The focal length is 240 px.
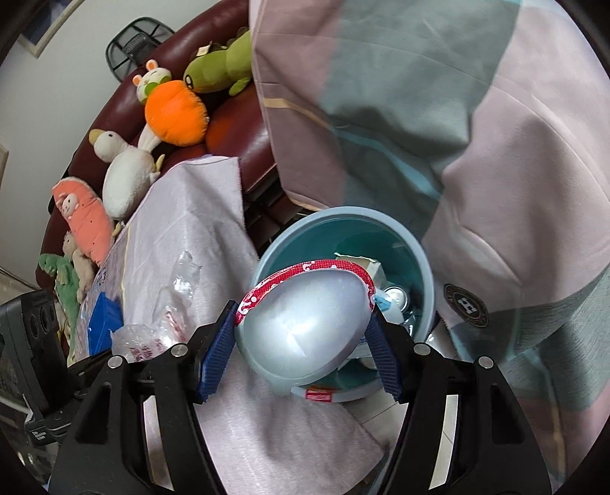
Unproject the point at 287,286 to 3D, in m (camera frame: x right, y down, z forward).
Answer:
(-0.007, 0.019, 0.105)

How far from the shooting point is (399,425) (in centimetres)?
45.5

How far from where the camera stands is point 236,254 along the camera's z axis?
1.309 ft

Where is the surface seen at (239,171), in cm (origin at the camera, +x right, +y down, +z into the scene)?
(-15.2, -18.1, 53.8)

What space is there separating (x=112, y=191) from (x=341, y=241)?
0.77 m

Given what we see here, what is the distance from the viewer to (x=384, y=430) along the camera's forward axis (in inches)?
18.36

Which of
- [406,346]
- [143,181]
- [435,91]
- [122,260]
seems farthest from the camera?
[143,181]

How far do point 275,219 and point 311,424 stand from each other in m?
0.60

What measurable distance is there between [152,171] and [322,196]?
2.185ft

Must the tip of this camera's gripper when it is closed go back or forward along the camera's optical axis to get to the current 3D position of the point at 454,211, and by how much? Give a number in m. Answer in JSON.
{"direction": "forward", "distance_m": 0.031}

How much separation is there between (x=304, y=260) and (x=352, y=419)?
0.24 m

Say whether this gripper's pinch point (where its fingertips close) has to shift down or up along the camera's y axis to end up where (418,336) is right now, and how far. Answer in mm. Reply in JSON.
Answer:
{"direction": "down", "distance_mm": 49}

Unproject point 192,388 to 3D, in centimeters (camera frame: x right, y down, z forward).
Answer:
(-3.5, 4.6, 5.9)

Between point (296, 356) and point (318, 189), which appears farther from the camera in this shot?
point (318, 189)

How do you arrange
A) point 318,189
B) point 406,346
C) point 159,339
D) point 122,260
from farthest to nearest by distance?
point 122,260 → point 318,189 → point 159,339 → point 406,346

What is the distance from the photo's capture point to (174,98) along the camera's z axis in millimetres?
666

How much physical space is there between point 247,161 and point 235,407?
1.698 ft

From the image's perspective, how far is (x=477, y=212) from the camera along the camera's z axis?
5.19 inches

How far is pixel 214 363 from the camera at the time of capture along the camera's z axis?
74 mm

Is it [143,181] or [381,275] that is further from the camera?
[143,181]

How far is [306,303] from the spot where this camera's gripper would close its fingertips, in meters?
0.03

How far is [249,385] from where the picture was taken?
0.22 meters

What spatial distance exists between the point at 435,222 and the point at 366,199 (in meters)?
0.14

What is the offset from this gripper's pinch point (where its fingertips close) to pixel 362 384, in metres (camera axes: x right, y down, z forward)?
(0.063, 0.110, 0.080)

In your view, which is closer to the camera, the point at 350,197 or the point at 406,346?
the point at 406,346

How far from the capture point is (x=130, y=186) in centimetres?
61.1

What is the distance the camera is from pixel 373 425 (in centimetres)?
48.6
